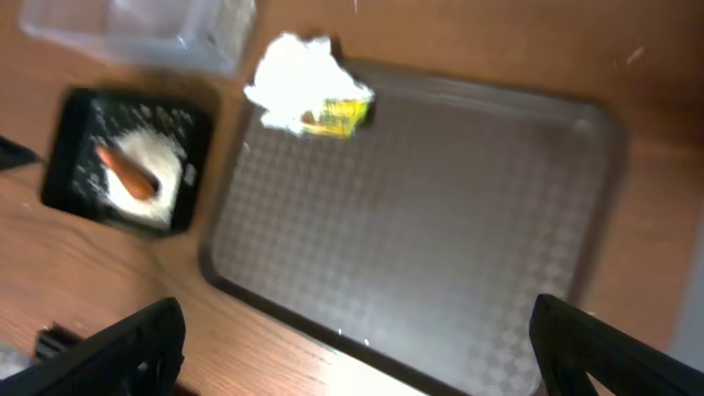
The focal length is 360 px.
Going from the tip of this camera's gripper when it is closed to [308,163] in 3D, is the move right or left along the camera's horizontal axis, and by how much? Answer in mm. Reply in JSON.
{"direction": "left", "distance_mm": 47}

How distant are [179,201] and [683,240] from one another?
51.1 centimetres

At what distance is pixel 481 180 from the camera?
349 mm

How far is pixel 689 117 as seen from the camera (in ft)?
0.974

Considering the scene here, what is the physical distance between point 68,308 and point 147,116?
12.46 inches

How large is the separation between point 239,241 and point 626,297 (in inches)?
15.61

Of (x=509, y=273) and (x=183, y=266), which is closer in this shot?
(x=509, y=273)

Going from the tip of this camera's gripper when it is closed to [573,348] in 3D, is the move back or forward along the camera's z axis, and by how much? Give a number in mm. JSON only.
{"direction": "back", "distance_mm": 18}

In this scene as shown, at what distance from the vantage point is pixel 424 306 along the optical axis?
35.5cm

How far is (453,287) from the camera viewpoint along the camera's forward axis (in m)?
0.347

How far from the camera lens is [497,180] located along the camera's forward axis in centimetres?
34.3

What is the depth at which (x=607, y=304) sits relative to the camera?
303 mm

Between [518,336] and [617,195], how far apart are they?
152 millimetres

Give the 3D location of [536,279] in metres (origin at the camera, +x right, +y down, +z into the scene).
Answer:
(0.171, 0.076, 0.323)

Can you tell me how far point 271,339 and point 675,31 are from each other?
49.4 cm

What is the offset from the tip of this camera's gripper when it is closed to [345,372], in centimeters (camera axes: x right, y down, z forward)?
(-0.3, 15.1, 28.2)

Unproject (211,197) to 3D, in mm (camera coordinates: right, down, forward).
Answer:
(-177, 1, 461)

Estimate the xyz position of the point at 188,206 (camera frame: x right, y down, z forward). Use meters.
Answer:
(-0.206, 0.012, 0.459)

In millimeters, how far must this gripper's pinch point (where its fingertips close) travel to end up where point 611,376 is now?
57

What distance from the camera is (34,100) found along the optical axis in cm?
61.8

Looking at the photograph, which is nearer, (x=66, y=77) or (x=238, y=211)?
(x=238, y=211)

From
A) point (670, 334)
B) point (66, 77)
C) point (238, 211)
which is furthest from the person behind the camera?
point (66, 77)

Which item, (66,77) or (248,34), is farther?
(66,77)

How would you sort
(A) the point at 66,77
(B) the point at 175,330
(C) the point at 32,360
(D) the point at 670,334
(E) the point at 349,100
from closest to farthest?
(B) the point at 175,330, (D) the point at 670,334, (E) the point at 349,100, (C) the point at 32,360, (A) the point at 66,77

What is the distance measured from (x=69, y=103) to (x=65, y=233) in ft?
0.659

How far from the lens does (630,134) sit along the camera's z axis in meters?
0.310

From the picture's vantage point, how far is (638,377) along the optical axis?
6.0 centimetres
